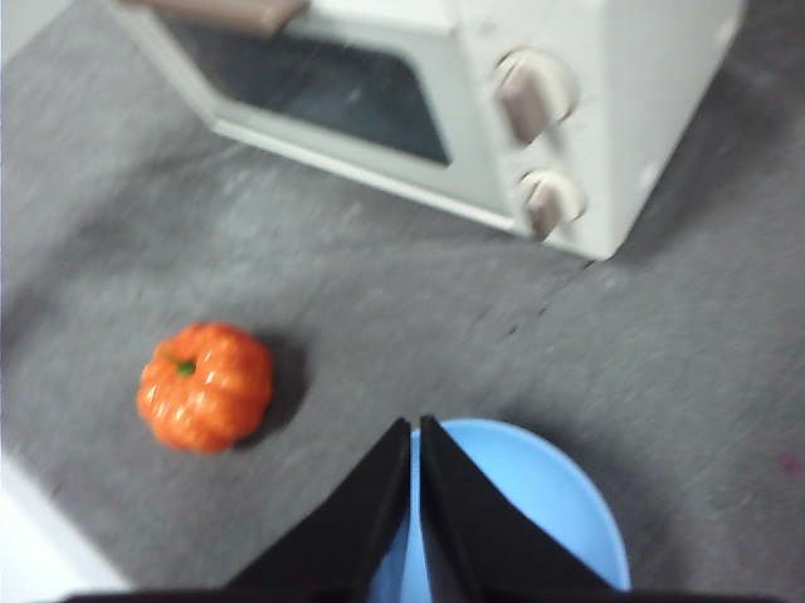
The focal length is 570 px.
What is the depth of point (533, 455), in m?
0.28
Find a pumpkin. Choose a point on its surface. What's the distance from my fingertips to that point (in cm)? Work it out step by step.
Where the fingertips would meet: at (417, 435), depth ≈ 12.3 cm
Pumpkin: at (204, 386), depth ≈ 34.0 cm
Ahead = object depth − fingertip depth = 34.0 − 12.3 = 21.7 cm
Right of the fingertips ≈ -12.5 cm
Down from the fingertips ≈ 2.2 cm
Distance = √(ahead² + right² + down²) = √(21.7² + (-12.5)² + 2.2²) = 25.1 cm
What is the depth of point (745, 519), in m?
0.28
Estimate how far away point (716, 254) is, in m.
0.34
